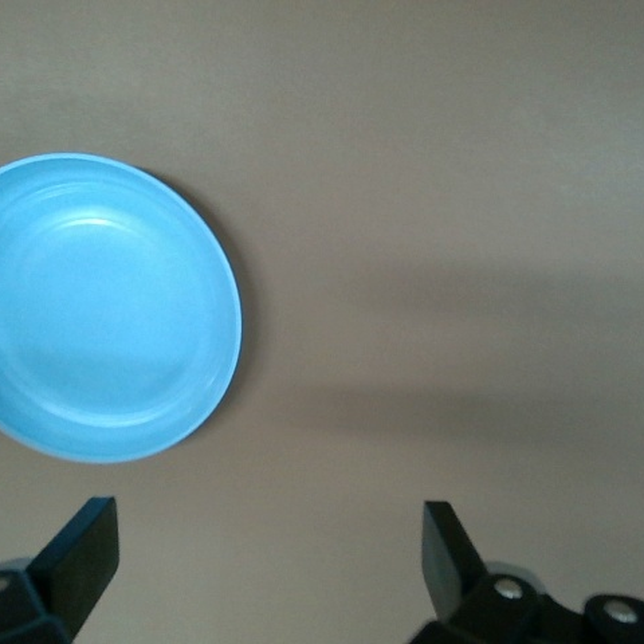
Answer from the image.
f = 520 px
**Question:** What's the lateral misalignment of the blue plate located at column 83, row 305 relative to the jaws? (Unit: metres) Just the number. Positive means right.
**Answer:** -0.135

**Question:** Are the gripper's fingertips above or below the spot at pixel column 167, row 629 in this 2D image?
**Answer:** Above

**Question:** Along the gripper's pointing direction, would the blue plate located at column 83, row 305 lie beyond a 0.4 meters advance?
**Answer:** No

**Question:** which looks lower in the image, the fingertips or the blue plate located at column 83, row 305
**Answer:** The fingertips

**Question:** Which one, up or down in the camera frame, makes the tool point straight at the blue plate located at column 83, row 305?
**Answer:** up

